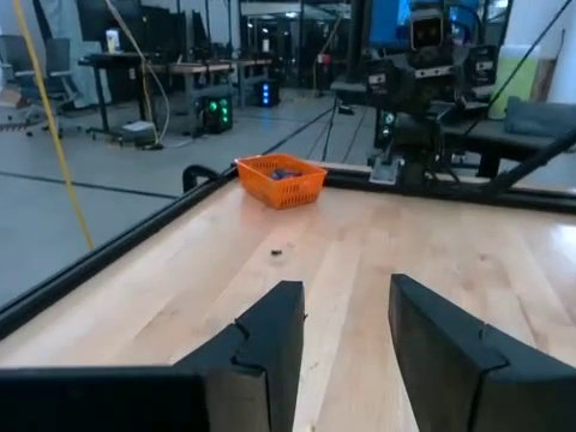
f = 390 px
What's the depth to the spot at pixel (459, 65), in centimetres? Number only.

48.7

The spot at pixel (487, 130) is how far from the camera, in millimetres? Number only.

1006

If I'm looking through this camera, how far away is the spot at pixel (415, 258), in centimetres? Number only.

51.3

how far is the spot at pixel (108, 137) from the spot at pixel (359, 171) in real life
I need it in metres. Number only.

4.492

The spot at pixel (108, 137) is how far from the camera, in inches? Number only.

182.1

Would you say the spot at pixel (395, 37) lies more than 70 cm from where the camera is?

yes

